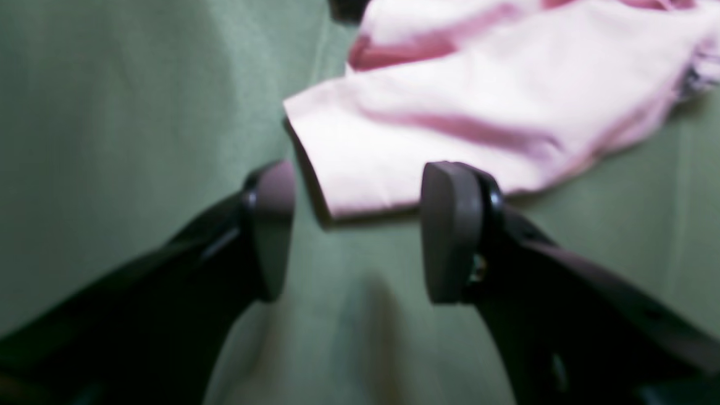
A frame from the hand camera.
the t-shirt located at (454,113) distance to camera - 0.17 meters
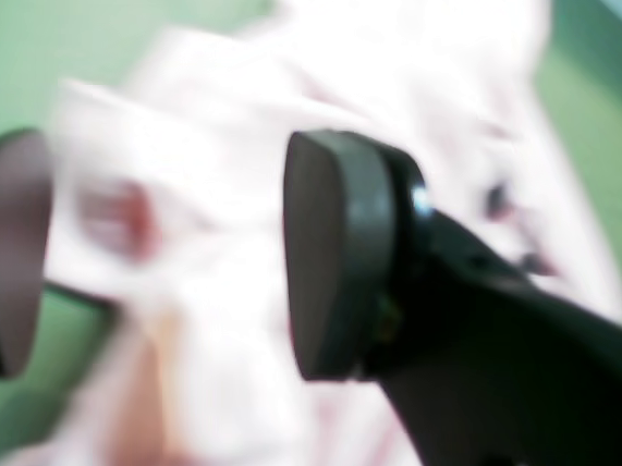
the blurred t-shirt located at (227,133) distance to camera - 0.23 meters
